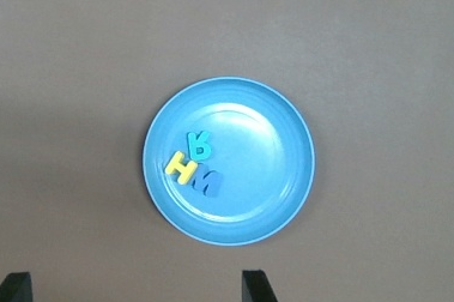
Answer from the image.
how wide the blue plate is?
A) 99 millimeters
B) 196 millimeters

B

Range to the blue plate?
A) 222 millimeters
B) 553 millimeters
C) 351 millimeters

B

